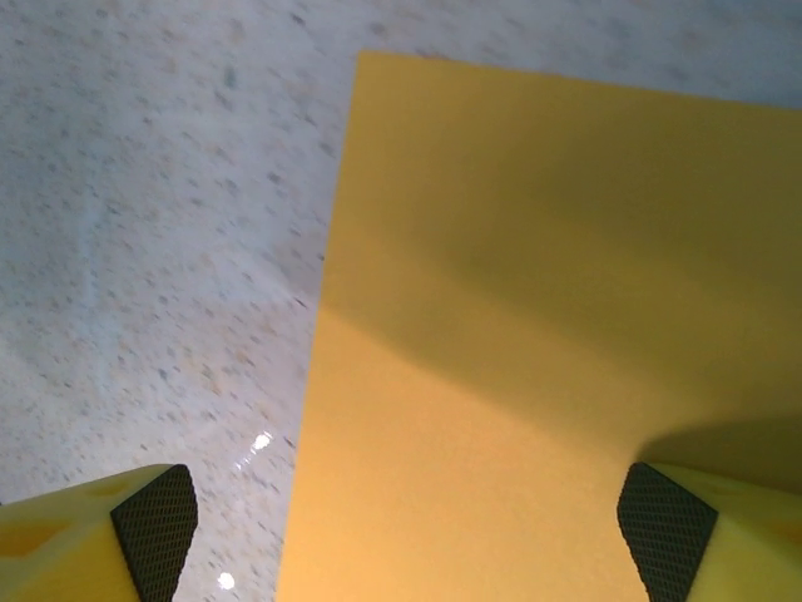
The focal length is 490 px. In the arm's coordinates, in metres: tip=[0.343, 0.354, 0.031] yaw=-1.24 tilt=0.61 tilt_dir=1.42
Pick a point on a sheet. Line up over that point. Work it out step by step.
Sheet: at (540, 351)
Spot straight below the gripper: (461, 441)
Offset right in the picture ≈ 0.018 m
Offset up in the picture ≈ 0.024 m
Picture right, in the arm's axes = (cos(yaw), sin(yaw)) = (cos(-1.24), sin(-1.24)) = (0.325, -0.946)
Picture up, in the arm's axes = (-sin(yaw), cos(yaw)) = (0.946, 0.325)
Move = offset right × picture right + offset up × picture up = 0.018 × (0.325, -0.946) + 0.024 × (0.946, 0.325) = (0.029, -0.009) m
New position = tip + move = (0.343, 0.354) + (0.029, -0.009) = (0.372, 0.345) m
Distance to move = √(0.029² + (-0.009)²) = 0.030 m
Lined up to begin with (within 0.02 m)? 0.030 ≥ 0.02, so no
